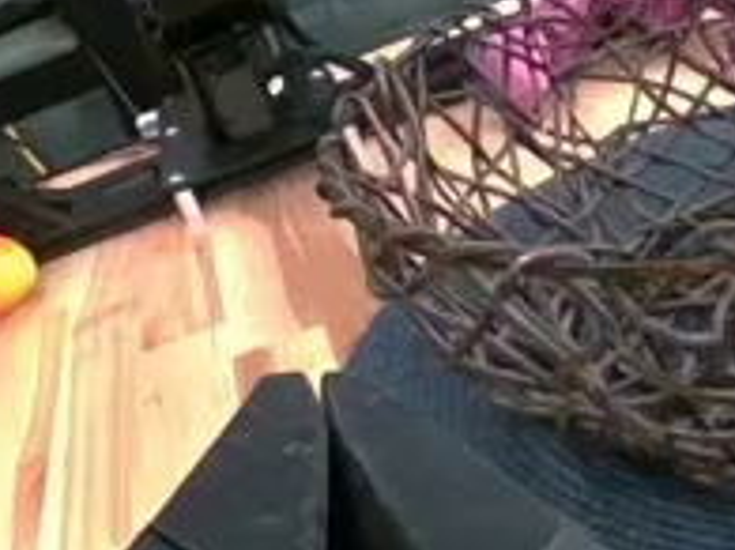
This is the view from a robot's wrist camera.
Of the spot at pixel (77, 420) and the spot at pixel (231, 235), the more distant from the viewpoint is the spot at pixel (231, 235).
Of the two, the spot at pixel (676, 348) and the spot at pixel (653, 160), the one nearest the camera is the spot at pixel (676, 348).
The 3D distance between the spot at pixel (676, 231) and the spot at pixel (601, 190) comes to 6.6 centimetres.
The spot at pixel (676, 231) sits 50.7 centimetres from the camera.
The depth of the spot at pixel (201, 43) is 72.5 centimetres.
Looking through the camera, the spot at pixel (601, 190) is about 56.7 centimetres away.
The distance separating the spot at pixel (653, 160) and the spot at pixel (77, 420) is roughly 28.8 centimetres.
